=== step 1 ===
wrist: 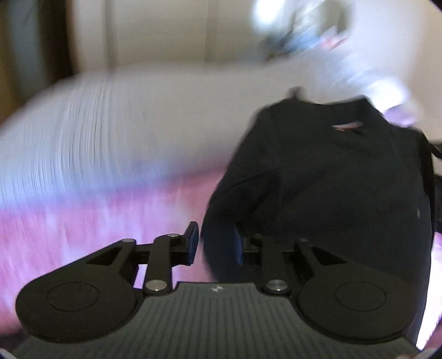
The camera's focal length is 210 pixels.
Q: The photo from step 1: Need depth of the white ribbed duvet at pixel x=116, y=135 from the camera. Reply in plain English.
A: That's 48.4 cm.
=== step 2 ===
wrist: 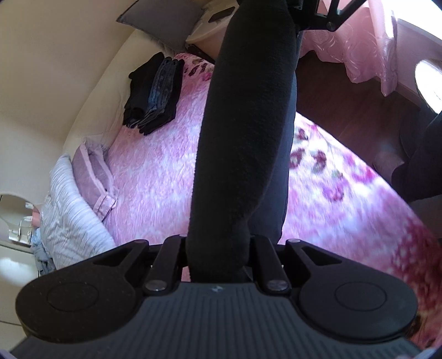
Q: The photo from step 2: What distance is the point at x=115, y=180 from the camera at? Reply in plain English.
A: Around 106.4 cm.
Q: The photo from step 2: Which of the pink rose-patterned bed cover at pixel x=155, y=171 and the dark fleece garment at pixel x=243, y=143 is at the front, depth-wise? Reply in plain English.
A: Closer: the dark fleece garment
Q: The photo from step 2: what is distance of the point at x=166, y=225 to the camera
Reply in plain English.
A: About 70.4 cm from the camera.
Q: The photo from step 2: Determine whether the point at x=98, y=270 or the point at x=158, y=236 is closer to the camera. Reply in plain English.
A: The point at x=98, y=270 is nearer.
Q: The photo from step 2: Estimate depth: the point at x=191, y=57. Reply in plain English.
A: I'd estimate 88.4 cm.
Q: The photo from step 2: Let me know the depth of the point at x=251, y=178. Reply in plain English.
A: I'd estimate 8.4 cm.
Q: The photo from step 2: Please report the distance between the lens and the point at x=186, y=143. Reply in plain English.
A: The camera is 73.8 cm from the point at x=186, y=143.
